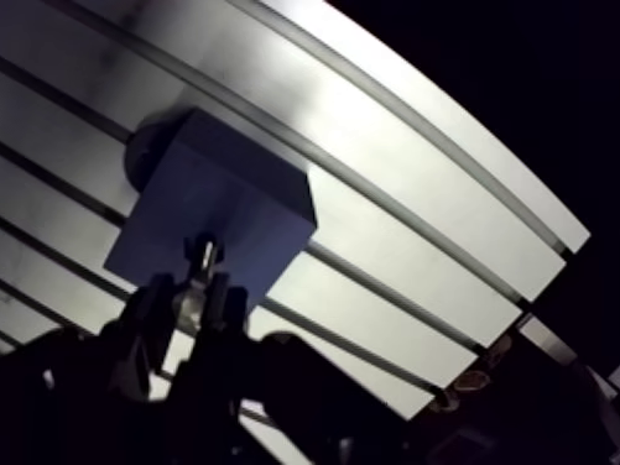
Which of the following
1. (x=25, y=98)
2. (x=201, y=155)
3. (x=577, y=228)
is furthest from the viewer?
(x=577, y=228)

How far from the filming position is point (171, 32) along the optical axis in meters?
0.231

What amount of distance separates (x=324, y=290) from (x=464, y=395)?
1.663m

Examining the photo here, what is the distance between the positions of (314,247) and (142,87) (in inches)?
5.68

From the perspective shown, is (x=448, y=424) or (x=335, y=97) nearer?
(x=335, y=97)

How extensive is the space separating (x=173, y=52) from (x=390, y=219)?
0.161 meters

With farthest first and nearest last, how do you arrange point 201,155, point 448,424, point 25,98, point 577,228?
point 448,424, point 577,228, point 25,98, point 201,155

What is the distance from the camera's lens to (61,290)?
0.296m

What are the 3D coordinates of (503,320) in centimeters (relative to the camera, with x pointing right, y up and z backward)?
(14.7, -6.6, -33.4)

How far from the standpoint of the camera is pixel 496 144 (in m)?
0.272

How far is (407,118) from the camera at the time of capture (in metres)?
0.270

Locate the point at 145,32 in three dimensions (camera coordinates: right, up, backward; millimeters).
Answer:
(-87, 109, -229)

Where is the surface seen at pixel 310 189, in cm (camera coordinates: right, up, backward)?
(0.0, 2.3, -25.1)

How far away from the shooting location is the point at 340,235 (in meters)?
0.292

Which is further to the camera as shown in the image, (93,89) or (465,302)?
(465,302)

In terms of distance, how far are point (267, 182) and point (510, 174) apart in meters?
0.161

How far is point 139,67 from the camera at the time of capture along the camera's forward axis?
23.7 centimetres

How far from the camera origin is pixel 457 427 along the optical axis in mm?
1829

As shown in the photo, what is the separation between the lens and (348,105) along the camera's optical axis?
0.844 feet

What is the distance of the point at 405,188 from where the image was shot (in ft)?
0.924

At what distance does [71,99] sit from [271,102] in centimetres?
12.0

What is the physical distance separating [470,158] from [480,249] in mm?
62

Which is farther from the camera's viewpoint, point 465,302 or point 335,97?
point 465,302
